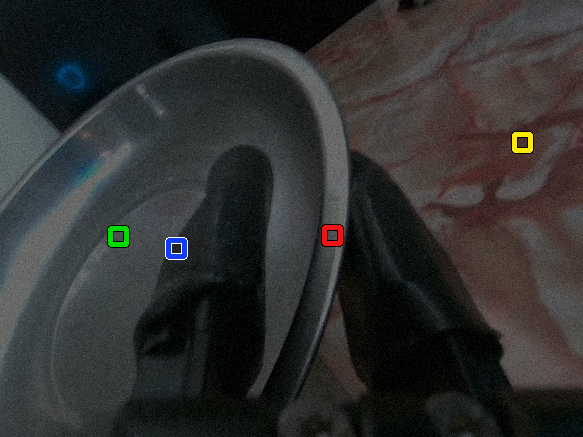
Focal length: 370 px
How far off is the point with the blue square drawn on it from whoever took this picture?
6.9 centimeters, roughly.
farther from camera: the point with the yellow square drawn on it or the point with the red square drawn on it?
The point with the yellow square drawn on it is more distant.
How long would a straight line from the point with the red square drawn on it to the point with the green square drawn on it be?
Looks like 14.1 centimeters.
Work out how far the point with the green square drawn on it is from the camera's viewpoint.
The depth is 17.6 centimeters.
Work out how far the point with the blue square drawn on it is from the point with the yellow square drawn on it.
Estimated: 26.3 centimeters.
